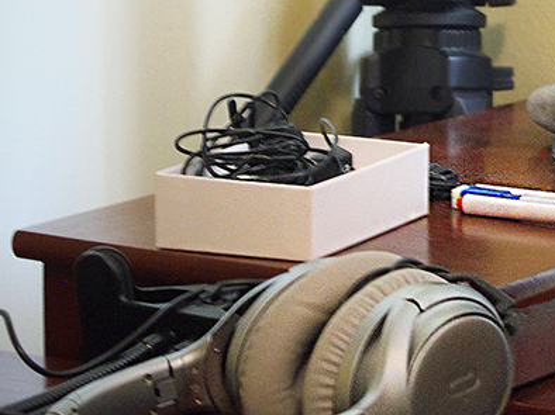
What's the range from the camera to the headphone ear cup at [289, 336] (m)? About 0.957 m from the camera.
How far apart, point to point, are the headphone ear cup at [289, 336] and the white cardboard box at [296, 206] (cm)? roughly 14.5 cm
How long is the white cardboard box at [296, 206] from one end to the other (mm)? Roughly 128 mm at its longest.
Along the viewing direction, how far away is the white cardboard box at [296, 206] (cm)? Estimated at 109.5 cm.
